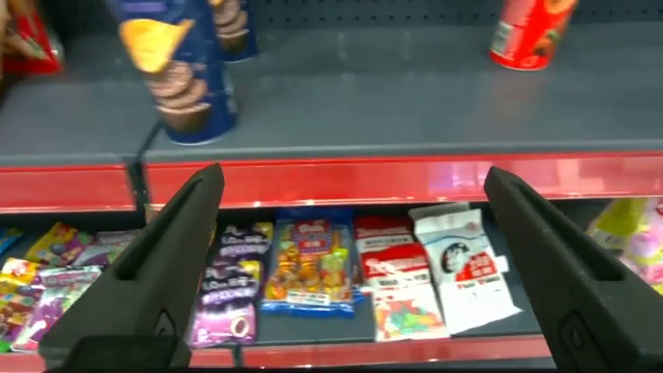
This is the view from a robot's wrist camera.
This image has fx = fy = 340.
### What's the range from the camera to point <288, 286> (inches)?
24.3 inches.

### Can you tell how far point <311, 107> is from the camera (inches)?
Close to 13.3 inches.

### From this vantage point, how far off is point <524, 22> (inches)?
14.4 inches or so.

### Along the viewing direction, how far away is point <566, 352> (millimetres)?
Roughly 84 millimetres from the viewpoint.

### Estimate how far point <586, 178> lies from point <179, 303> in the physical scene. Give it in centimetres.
33.3 centimetres or so.

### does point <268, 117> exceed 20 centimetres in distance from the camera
Yes

